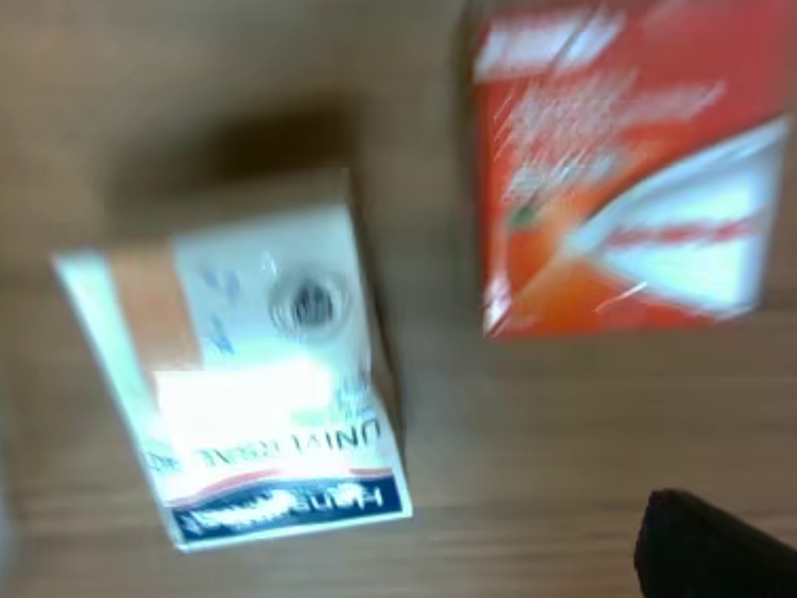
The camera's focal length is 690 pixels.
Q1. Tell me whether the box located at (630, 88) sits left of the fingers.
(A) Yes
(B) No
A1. B

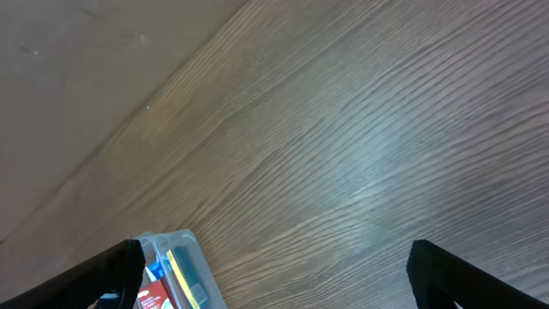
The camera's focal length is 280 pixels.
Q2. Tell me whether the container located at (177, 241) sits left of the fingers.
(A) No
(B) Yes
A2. B

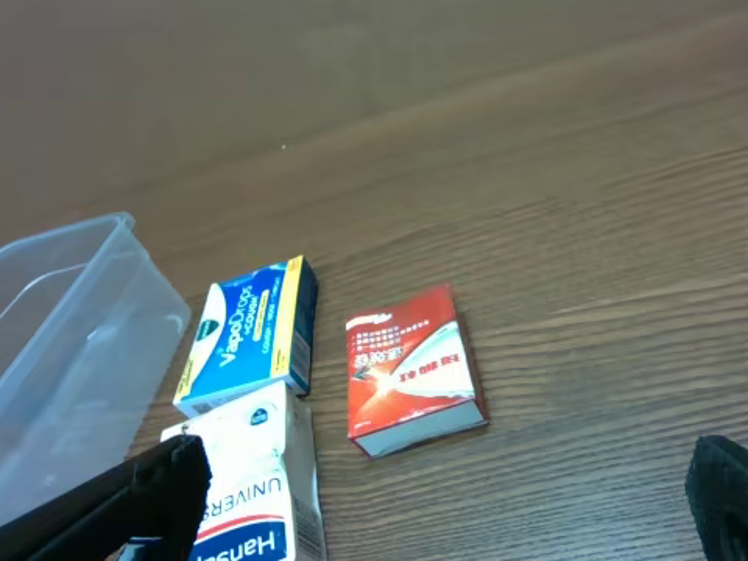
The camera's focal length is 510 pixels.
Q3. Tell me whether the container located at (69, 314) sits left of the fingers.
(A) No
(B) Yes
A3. B

